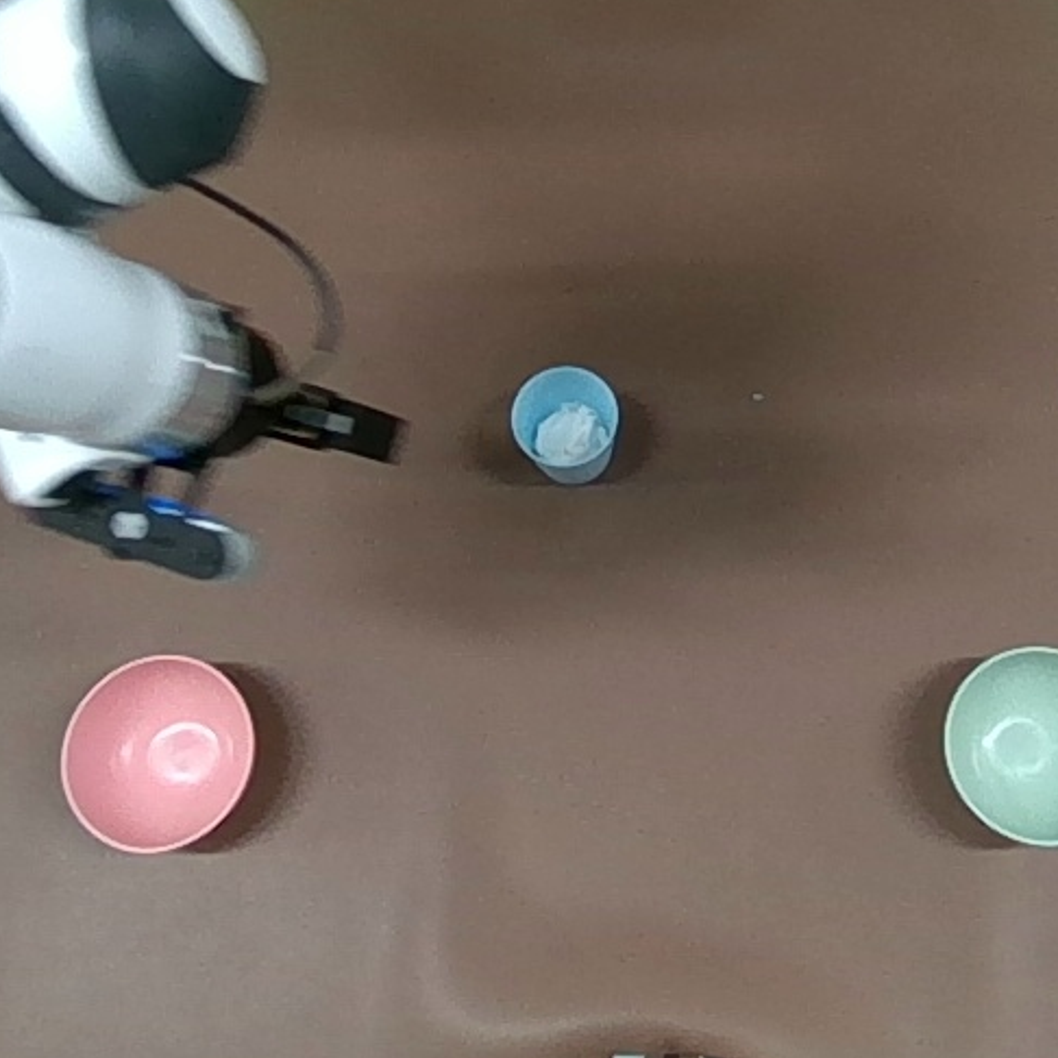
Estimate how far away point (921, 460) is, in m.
1.103
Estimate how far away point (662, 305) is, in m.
1.154
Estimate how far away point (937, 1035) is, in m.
0.960
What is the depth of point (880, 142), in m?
1.204
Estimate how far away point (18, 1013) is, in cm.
98.1
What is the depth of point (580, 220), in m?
1.183
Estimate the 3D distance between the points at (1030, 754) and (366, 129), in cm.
72.9
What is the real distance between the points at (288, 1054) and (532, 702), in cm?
28.4
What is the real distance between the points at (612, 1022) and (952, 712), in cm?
31.3
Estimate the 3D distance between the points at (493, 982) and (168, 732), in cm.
29.7
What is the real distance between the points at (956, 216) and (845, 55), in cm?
17.5
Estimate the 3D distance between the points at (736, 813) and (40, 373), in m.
0.607
